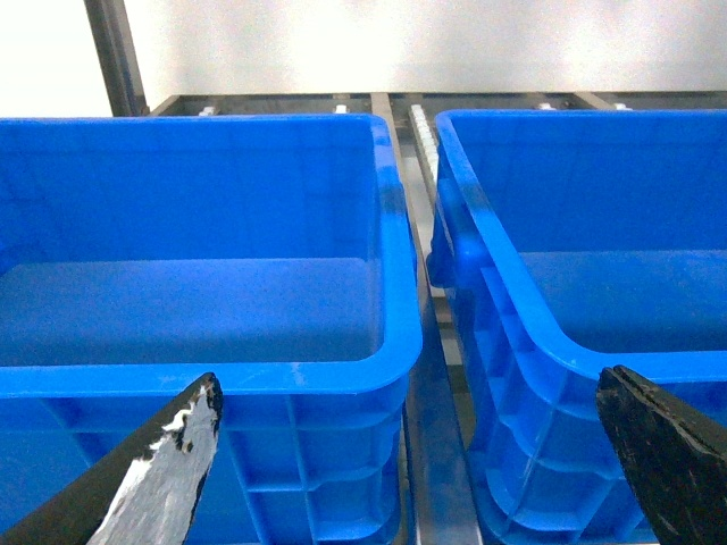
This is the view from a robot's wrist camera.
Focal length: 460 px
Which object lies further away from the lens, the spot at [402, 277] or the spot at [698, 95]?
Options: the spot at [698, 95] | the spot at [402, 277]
the spot at [698, 95]

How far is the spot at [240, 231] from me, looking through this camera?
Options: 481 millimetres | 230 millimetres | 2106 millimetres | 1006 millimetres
481 millimetres

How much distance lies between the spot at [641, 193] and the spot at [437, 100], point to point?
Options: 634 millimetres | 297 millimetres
634 millimetres

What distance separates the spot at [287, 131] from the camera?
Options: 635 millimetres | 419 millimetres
419 millimetres

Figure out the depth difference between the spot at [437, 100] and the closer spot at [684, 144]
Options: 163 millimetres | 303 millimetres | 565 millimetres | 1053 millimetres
565 millimetres

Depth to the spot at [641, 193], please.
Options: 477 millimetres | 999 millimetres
477 millimetres

